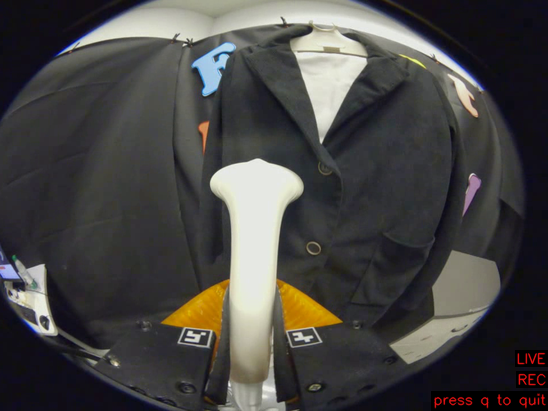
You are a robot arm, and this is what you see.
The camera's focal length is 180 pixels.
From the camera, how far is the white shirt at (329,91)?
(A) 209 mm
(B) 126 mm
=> A
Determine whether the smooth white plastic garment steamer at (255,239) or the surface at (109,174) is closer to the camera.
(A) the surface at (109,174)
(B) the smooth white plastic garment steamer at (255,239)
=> B
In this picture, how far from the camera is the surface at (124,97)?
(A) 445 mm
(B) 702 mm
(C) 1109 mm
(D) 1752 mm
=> A
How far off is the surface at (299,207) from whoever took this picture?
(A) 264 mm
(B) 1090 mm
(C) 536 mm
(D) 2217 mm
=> A
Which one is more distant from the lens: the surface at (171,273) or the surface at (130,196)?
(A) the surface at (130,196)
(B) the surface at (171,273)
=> B
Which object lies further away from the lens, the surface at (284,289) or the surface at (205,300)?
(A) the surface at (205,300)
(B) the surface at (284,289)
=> B
